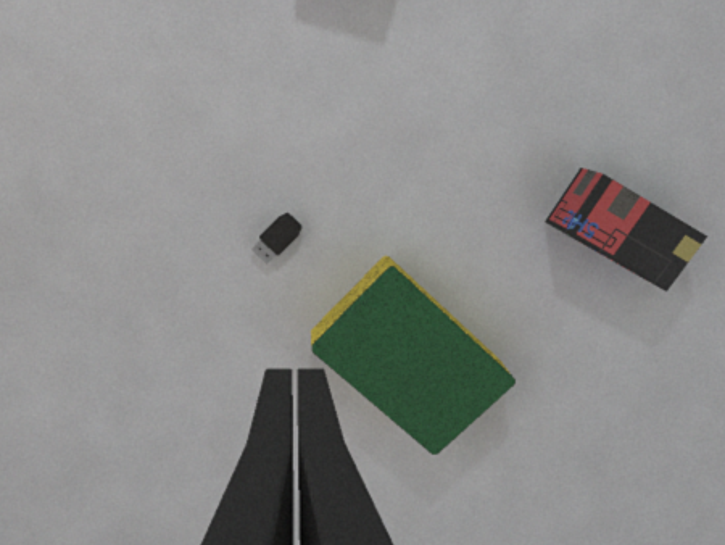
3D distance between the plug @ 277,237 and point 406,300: 9 centimeters
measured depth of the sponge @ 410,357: 42 centimeters
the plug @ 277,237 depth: 41 centimeters
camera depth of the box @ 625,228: 41 centimeters
